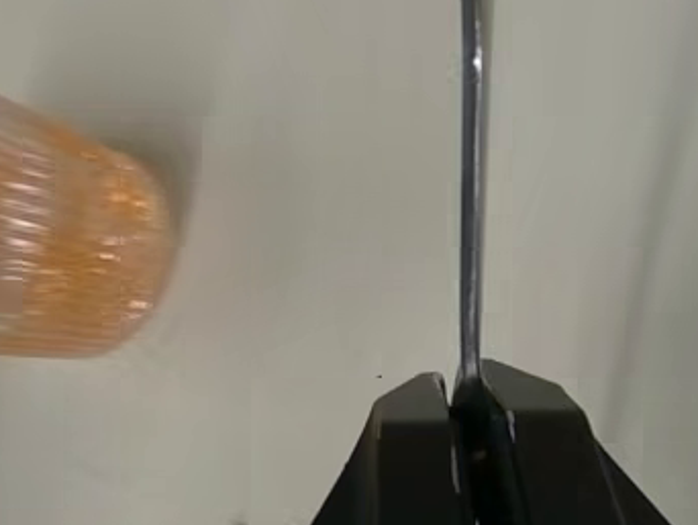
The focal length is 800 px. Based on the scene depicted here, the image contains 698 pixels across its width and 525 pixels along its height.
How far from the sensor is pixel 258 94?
253 mm

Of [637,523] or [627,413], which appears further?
[627,413]

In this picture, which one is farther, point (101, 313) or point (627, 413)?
point (101, 313)

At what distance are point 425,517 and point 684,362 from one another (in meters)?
0.153

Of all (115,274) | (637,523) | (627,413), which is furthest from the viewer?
(115,274)

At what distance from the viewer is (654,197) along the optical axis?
8.07 inches

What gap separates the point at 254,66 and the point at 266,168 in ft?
0.108

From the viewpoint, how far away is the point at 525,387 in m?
0.083

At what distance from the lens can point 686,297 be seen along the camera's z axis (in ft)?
0.650

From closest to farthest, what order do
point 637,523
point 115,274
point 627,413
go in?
1. point 637,523
2. point 627,413
3. point 115,274

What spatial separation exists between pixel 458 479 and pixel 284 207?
0.598ft

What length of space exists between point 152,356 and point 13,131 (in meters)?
0.079

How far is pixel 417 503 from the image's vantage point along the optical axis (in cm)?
6.5

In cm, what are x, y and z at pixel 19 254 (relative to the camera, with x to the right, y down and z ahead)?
(-8.3, -0.2, 20.6)

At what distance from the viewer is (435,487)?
0.221ft

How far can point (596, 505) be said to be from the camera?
6.5cm

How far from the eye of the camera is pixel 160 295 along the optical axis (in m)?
0.250

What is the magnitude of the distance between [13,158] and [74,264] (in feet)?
0.103

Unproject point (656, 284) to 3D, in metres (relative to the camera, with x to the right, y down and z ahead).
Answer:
(0.078, 0.006, 0.201)

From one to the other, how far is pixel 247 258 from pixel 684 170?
0.413 ft

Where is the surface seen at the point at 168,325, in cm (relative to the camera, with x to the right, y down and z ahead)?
(-5.6, 2.0, 25.2)

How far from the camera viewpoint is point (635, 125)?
0.688ft
